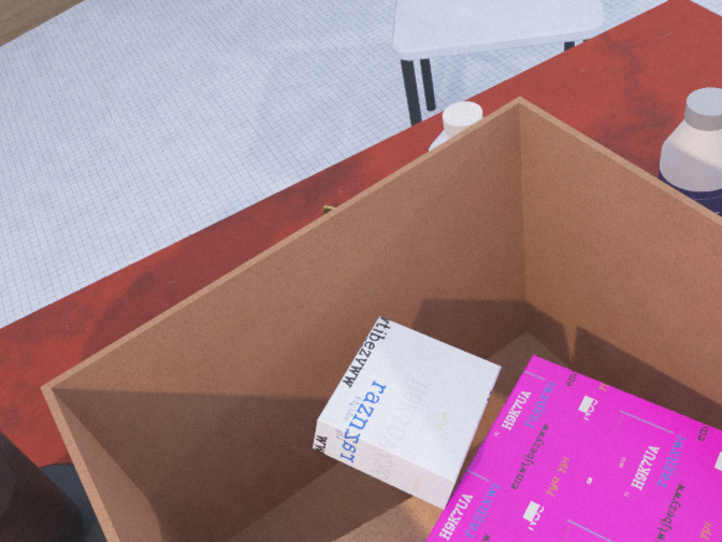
How far into the scene is the box at (407, 411), counting from the camera (cm)? A rough figure will do.
Answer:
39
If I'm looking through this camera, how far away is the spot at (710, 380) (cm)? A rough figure will do.
Answer:
43
Camera distance of the spot at (688, 274) (cm)? A rough figure will do.
Answer:
40
Along the viewing direction, how far away is the spot at (557, 371) (cm)? A rough figure will do.
Answer:
43
Work out whether the spot at (452, 148) or the spot at (587, 326) is the more distant one.
Answer:
spot at (587, 326)
Find the distance between the spot at (462, 244) and the spot at (283, 425). [cm] A rough figure will do.
Answer:
16
Depth reading at the spot at (462, 244) (cm)? A rough figure will do.
Answer:
49
Estimate how far from the lens the spot at (283, 425) is. [cm] A rough figure will do.
Answer:
49
